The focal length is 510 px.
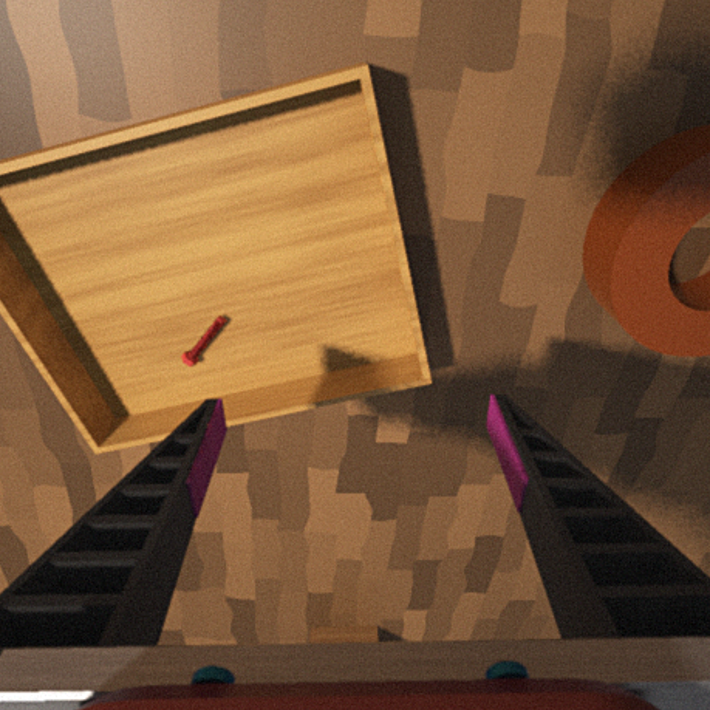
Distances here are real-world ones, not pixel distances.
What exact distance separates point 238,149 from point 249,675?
117 millimetres

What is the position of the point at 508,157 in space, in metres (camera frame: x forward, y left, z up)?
(0.138, -0.042, 0.054)

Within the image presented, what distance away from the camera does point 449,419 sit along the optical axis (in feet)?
0.62

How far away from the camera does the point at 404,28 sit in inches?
4.79

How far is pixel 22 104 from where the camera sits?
0.13 metres

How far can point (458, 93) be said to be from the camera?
0.425ft

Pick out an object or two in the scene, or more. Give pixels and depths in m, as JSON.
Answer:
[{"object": "bolt", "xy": [203, 342], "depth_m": 0.160}, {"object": "tray", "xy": [200, 252], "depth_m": 0.148}]

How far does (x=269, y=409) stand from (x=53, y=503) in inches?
4.32

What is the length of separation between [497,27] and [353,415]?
12.5 cm

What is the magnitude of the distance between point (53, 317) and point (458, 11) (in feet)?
0.47

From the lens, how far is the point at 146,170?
0.14m

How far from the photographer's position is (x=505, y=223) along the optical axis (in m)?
0.15

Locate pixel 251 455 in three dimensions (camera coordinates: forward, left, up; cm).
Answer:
(19.4, 3.9, -3.8)

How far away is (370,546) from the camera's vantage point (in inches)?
8.84

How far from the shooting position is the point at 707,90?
131 mm
